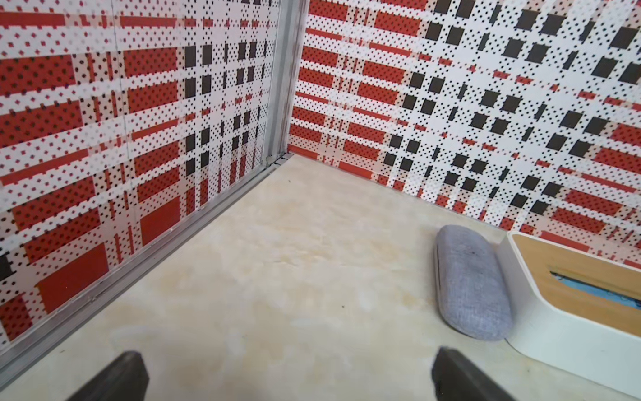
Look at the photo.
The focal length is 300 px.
Input: What's the distance from my viewpoint to the point at <572, 74>? (Unit: inches) No need to be exact.
Output: 18 inches
Input: Camera-to-point at <225, 112> range? (Unit: inches) No need to be exact.
Output: 18 inches
Input: Check whether the distance from the camera to the point at <290, 27> exceeds 40 inches. True or false?
Output: False
Input: Find the depth of the point at <140, 31>. (Unit: inches) No need to be exact.
Output: 11 inches
Input: I want to know how far the point at <522, 140> is from the point at <290, 27>. (Unit: inches) No need to be exact.
Output: 16 inches
Input: How far does the camera sit from the point at <522, 140>? (Unit: inches) No need to be exact.
Output: 20 inches
Input: Estimate depth: the point at <320, 140>. (Unit: inches) No need to be exact.
Output: 24 inches
Input: Length of the straight line joining the point at <320, 140> and the point at <225, 112>? (Unit: inches) No need to be exact.
Output: 9 inches
